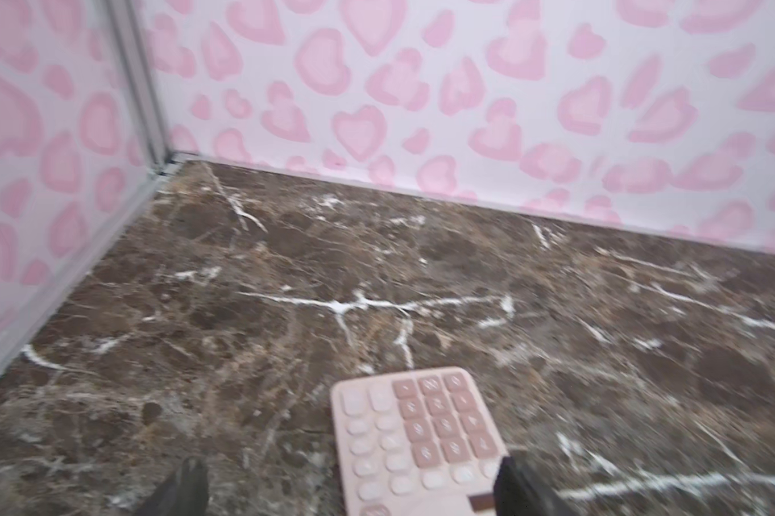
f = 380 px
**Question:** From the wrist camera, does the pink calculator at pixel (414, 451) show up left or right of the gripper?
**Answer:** Right

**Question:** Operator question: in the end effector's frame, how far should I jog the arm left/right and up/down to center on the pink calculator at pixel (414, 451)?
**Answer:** Right by 0.047 m; down by 0.142 m

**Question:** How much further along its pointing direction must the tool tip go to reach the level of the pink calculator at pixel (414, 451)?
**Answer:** 0.119 m

